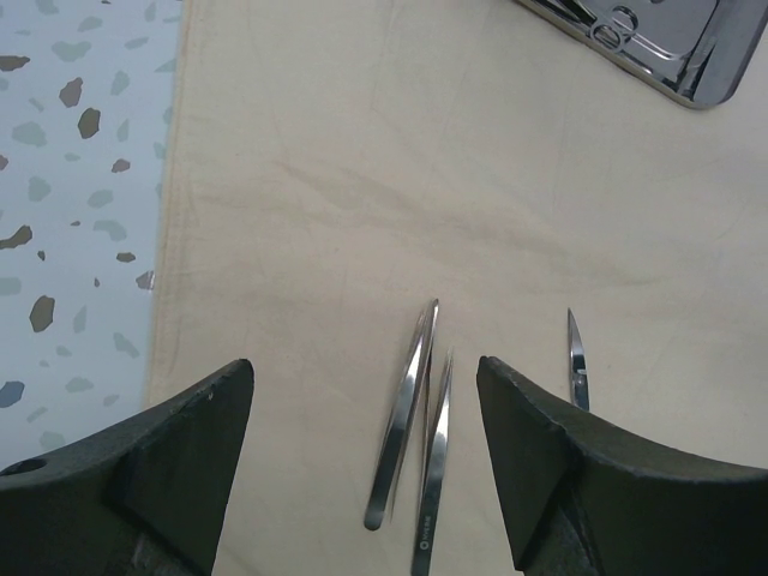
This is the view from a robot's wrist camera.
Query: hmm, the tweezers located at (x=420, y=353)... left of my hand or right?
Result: right
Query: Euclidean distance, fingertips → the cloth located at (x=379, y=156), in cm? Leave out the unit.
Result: 19.2
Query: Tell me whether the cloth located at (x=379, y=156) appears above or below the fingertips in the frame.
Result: above
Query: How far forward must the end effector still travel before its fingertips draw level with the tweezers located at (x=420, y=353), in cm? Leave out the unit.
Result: 8.0
